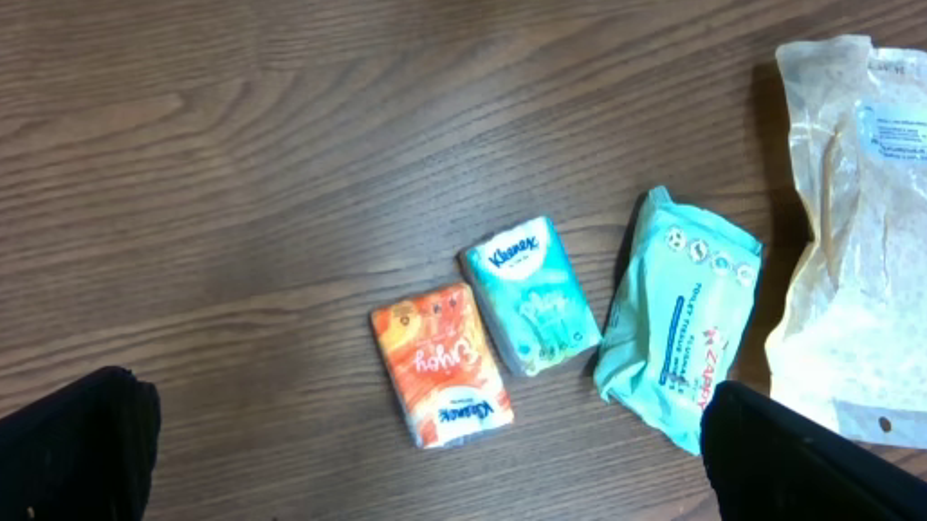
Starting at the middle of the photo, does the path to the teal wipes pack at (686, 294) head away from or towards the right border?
Towards
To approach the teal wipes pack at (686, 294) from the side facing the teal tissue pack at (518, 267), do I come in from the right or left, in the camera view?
Left
